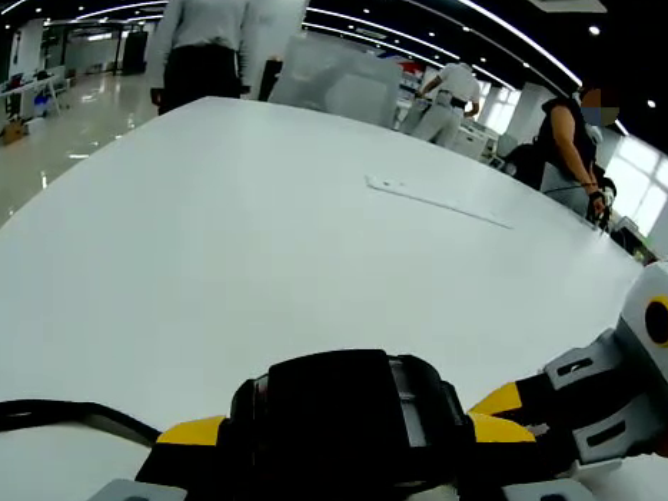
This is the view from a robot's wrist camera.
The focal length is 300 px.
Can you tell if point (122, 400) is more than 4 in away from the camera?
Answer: Yes
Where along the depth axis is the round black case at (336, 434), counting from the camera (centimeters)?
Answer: Roughly 6.6 cm
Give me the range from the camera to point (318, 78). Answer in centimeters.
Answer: Roughly 99.2 cm
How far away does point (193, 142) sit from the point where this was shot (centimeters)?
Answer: Roughly 46.8 cm
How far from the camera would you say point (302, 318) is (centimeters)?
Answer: Roughly 21.2 cm
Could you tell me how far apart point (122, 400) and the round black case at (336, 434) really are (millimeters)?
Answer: Roughly 137 mm
